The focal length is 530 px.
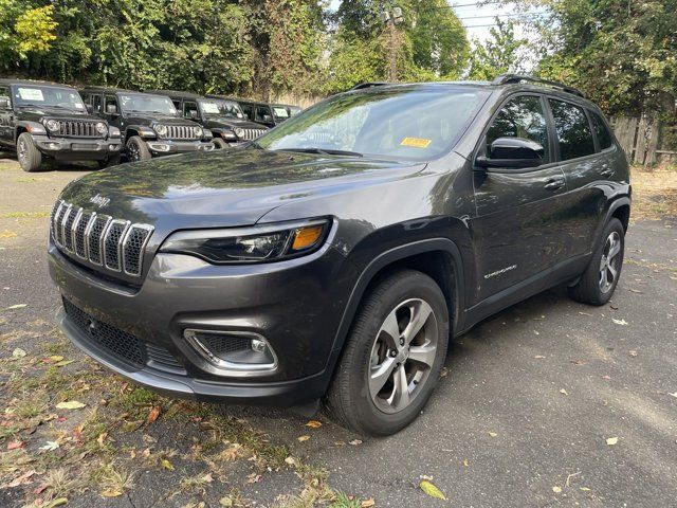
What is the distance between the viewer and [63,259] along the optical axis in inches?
103

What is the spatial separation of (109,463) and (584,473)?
7.06 ft

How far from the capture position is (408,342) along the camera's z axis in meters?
2.66

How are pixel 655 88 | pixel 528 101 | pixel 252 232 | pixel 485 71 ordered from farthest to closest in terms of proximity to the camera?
pixel 485 71 > pixel 655 88 > pixel 528 101 > pixel 252 232

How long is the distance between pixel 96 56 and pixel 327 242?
20.9 metres

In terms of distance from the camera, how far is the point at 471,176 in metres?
2.90

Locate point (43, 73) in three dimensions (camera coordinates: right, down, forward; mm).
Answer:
(-10849, -6642, 19625)

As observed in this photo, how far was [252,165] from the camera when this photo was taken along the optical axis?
9.35ft

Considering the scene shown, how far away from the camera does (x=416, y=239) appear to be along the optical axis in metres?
2.54

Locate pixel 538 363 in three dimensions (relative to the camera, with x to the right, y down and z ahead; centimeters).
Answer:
(134, 73, 357)

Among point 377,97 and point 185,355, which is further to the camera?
point 377,97

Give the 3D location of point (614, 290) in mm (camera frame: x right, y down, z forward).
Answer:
(2563, 339, 4957)

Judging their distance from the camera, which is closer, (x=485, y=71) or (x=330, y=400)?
(x=330, y=400)

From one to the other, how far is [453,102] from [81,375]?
2.76 m

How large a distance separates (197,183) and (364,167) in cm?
84

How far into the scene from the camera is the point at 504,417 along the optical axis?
2.90 m

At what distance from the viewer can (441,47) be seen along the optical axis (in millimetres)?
39594

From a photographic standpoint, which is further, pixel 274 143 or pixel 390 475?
pixel 274 143

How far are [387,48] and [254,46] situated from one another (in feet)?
22.7

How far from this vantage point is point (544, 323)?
4289 mm

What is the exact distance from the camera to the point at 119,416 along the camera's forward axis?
270 centimetres

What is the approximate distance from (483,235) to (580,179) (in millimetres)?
1473

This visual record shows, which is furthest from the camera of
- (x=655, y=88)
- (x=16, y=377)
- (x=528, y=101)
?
(x=655, y=88)
